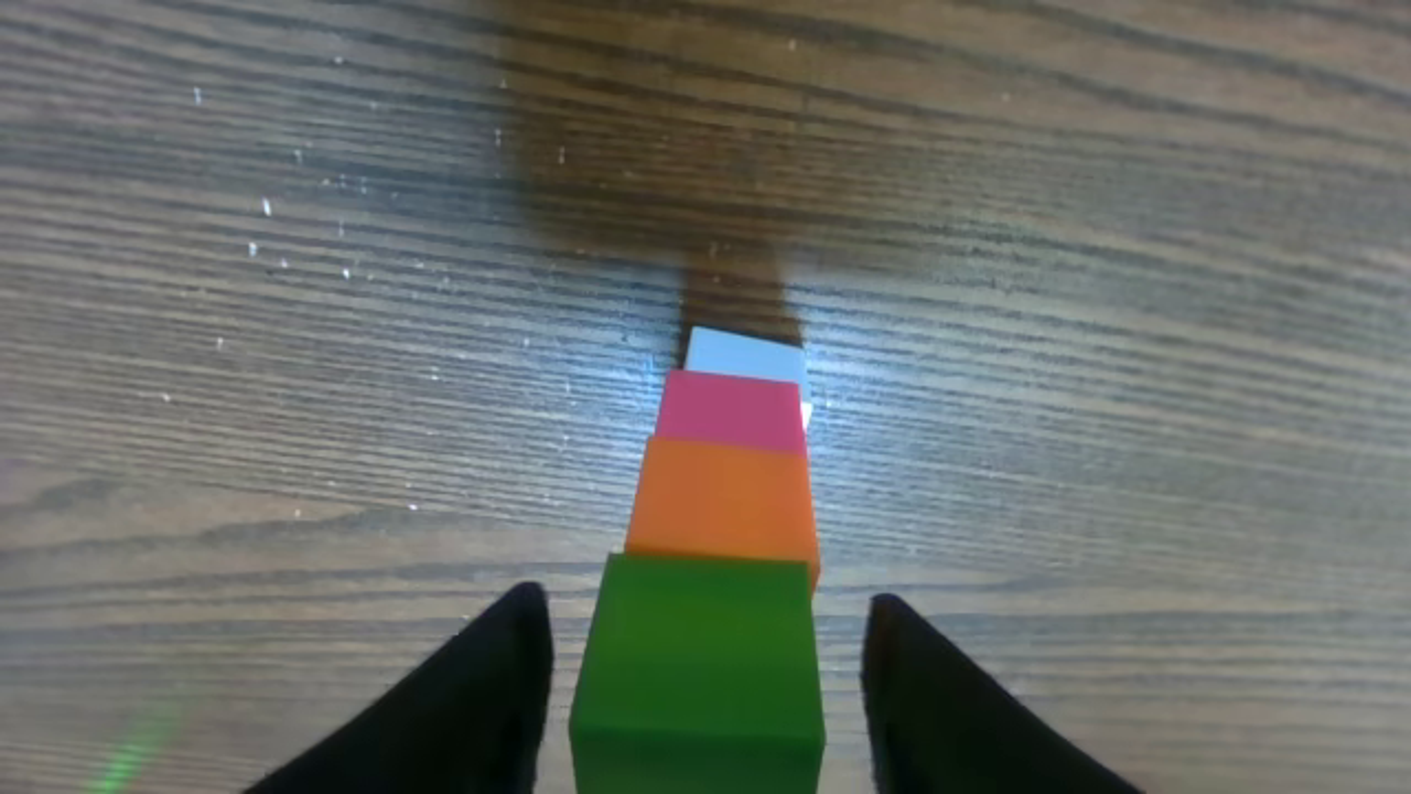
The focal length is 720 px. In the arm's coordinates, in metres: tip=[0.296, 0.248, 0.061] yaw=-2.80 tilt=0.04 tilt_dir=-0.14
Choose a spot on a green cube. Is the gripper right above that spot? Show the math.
Green cube: pixel (702, 671)
Spot straight below the gripper: (722, 383)
Error right in the picture ≈ 0.001 m
Error up in the picture ≈ 0.011 m, ignoring height (the point only appears below the landing spot because of the viewpoint)
Picture right, in the arm's axes = (cos(yaw), sin(yaw)) = (cos(-2.80), sin(-2.80)) = (-0.942, -0.335)
Picture up, in the arm's axes = (-sin(yaw), cos(yaw)) = (0.335, -0.942)
Move = error right × picture right + error up × picture up = 0.001 × (-0.942, -0.335) + 0.011 × (0.335, -0.942) = (0.003, -0.011) m
New position = tip + move = (0.296, 0.248) + (0.003, -0.011) = (0.299, 0.237) m
Length of the move = √(0.003² + (-0.011)²) = 0.011 m
Lined up (within 0.02 m)? 0.011 < 0.02, so yes
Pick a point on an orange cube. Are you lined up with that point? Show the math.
Orange cube: pixel (726, 506)
Spot straight below the gripper: (722, 383)
Error right in the picture ≈ 0.002 m
Error up in the picture ≈ 0.013 m, ignoring height (the point only appears below the landing spot because of the viewpoint)
Picture right, in the arm's axes = (cos(yaw), sin(yaw)) = (cos(-2.80), sin(-2.80)) = (-0.942, -0.335)
Picture up, in the arm's axes = (-sin(yaw), cos(yaw)) = (0.335, -0.942)
Move = error right × picture right + error up × picture up = 0.002 × (-0.942, -0.335) + 0.013 × (0.335, -0.942) = (0.002, -0.013) m
New position = tip + move = (0.296, 0.248) + (0.002, -0.013) = (0.298, 0.235) m
Length of the move = √(0.002² + (-0.013)²) = 0.013 m
Lined up (within 0.02 m)? 0.013 < 0.02, so yes
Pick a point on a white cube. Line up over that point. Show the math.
White cube: pixel (748, 356)
Spot straight below the gripper: (722, 383)
Error right in the picture ≈ 0.006 m
Error up in the picture ≈ 0.008 m
Picture right, in the arm's axes = (cos(yaw), sin(yaw)) = (cos(-2.80), sin(-2.80)) = (-0.942, -0.335)
Picture up, in the arm's axes = (-sin(yaw), cos(yaw)) = (0.335, -0.942)
Move = error right × picture right + error up × picture up = 0.006 × (-0.942, -0.335) + 0.008 × (0.335, -0.942) = (-0.003, -0.010) m
New position = tip + move = (0.296, 0.248) + (-0.003, -0.010) = (0.293, 0.238) m
Length of the move = √((-0.003)² + (-0.010)²) = 0.010 m
Lined up already (within 0.02 m)? 0.010 < 0.02, so yes
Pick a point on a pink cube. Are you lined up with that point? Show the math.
Pink cube: pixel (733, 413)
Spot straight below the gripper: (722, 383)
Error right in the picture ≈ 0.003 m
Error up in the picture ≈ 0.015 m, ignoring height (the point only appears below the landing spot because of the viewpoint)
Picture right, in the arm's axes = (cos(yaw), sin(yaw)) = (cos(-2.80), sin(-2.80)) = (-0.942, -0.335)
Picture up, in the arm's axes = (-sin(yaw), cos(yaw)) = (0.335, -0.942)
Move = error right × picture right + error up × picture up = 0.003 × (-0.942, -0.335) + 0.015 × (0.335, -0.942) = (0.002, -0.015) m
New position = tip + move = (0.296, 0.248) + (0.002, -0.015) = (0.298, 0.233) m
Length of the move = √(0.002² + (-0.015)²) = 0.015 m
Lined up (within 0.02 m)? 0.015 < 0.02, so yes
